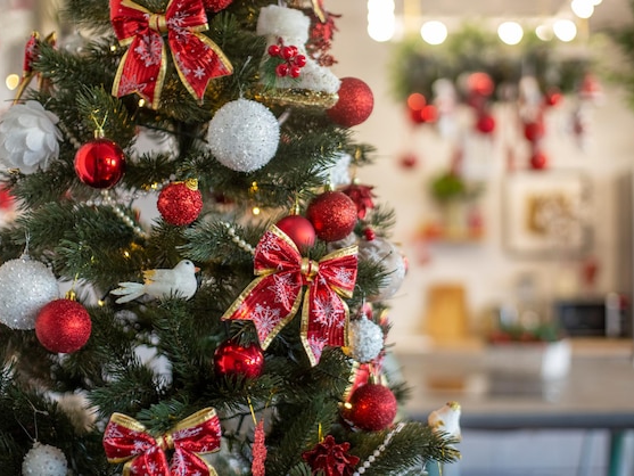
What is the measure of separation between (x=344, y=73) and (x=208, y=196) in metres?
3.81

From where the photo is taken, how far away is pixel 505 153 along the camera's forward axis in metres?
5.03

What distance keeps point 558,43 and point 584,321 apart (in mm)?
1716

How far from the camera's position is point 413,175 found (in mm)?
5072

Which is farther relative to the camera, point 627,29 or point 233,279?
point 627,29

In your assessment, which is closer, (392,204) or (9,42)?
(9,42)

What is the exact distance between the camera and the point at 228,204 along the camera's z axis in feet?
3.61

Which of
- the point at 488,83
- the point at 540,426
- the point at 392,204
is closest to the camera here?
the point at 540,426

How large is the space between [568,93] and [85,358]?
3618 mm

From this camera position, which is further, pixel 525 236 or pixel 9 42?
pixel 525 236

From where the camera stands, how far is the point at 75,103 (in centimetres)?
93

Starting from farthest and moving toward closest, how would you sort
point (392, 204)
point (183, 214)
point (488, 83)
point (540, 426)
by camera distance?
1. point (392, 204)
2. point (488, 83)
3. point (540, 426)
4. point (183, 214)

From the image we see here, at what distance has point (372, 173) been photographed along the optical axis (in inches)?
196

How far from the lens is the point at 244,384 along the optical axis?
0.87 meters

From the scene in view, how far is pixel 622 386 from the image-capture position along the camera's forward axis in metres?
2.32

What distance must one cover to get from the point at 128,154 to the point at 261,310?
0.27m

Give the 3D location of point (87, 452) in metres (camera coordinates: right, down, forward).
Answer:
(-0.29, 0.27, 0.97)

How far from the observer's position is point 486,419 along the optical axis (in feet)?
6.25

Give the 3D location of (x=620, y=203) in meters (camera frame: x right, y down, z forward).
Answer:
(1.97, -0.23, 5.03)

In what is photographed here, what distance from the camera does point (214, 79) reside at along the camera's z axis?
3.10 feet

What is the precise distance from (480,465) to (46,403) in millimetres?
3243

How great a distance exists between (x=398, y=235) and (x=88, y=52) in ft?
13.7

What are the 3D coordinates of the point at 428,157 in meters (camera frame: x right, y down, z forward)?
(0.73, -0.52, 5.05)
